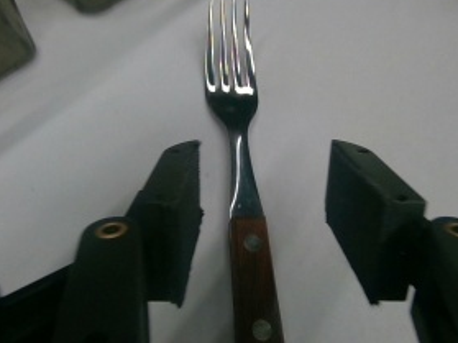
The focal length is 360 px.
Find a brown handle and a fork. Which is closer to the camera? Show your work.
Brown handle: at (255, 306), depth ≈ 11.1 cm
Fork: at (232, 87), depth ≈ 16.7 cm
Compare the depths: 11.1 < 16.7
Closer to the camera: brown handle
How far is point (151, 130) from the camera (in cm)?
15.2
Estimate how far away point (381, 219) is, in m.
0.071
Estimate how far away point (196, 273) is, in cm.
12.4
